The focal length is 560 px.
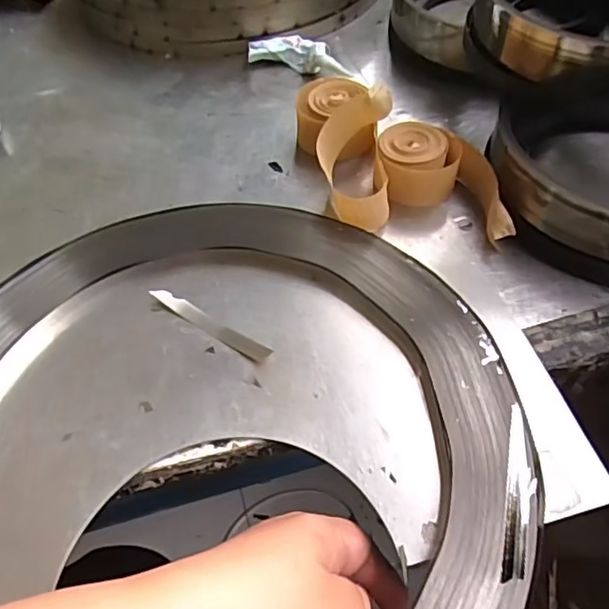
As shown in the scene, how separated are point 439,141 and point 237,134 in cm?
15.6

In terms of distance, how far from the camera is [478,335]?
0.999ft

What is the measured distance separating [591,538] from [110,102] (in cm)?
103.2

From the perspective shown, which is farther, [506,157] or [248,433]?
[506,157]

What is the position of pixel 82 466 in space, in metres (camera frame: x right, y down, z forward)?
(-0.110, 0.080, 0.279)

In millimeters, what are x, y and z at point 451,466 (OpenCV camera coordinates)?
(69, 75, 263)

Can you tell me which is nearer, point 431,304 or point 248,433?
point 248,433

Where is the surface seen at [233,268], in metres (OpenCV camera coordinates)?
(-0.044, -0.022, 0.348)

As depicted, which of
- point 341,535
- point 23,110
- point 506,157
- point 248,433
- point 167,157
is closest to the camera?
point 341,535

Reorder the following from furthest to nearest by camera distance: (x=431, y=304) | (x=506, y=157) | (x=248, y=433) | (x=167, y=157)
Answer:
(x=167, y=157) → (x=506, y=157) → (x=431, y=304) → (x=248, y=433)

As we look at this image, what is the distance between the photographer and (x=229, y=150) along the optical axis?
42.2 centimetres

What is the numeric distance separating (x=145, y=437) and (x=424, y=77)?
38.5 cm

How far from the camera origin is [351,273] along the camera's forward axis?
0.337m

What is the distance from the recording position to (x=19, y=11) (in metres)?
0.583

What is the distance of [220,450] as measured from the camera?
28.6 centimetres

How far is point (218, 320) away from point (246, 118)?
195mm

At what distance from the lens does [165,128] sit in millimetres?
441

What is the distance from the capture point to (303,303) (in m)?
0.330

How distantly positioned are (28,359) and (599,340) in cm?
32.0

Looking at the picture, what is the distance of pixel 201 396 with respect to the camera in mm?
301

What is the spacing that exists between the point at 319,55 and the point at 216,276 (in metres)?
0.233

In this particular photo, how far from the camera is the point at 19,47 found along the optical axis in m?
0.536

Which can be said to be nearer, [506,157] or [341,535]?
[341,535]
